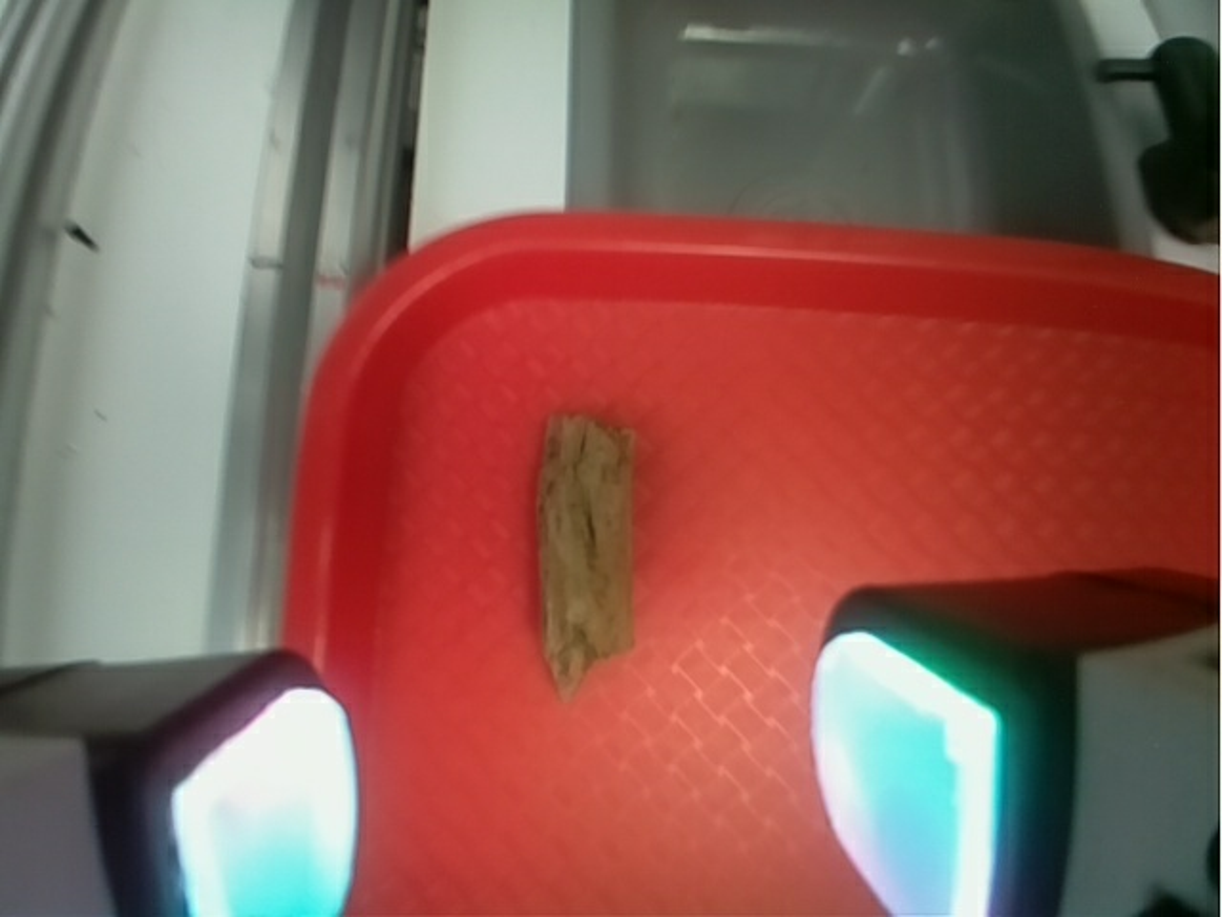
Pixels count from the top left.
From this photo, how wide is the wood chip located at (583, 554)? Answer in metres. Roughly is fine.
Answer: Around 0.02 m.
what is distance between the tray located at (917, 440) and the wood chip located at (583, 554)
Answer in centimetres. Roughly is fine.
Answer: Around 9 cm.
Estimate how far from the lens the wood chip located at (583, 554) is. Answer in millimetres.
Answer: Around 139 mm.
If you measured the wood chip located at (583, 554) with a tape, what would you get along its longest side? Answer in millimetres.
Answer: Around 59 mm.
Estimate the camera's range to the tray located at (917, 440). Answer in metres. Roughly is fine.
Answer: Around 0.15 m.
